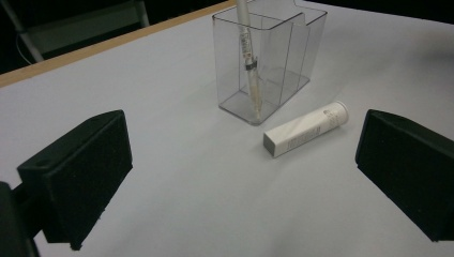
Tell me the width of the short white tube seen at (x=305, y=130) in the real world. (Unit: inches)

0.9 inches

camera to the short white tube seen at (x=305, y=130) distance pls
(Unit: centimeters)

21.7 centimeters

